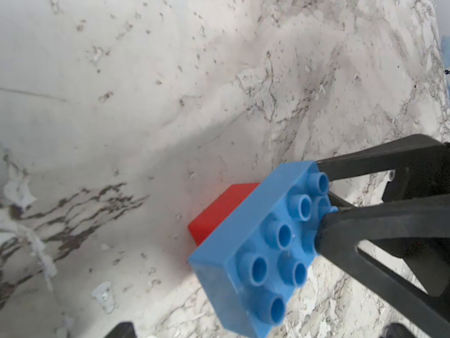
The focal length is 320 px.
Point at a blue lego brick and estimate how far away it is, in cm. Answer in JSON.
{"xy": [262, 249], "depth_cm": 10.6}
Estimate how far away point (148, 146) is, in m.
0.125
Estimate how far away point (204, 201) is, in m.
0.142
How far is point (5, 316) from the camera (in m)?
0.089
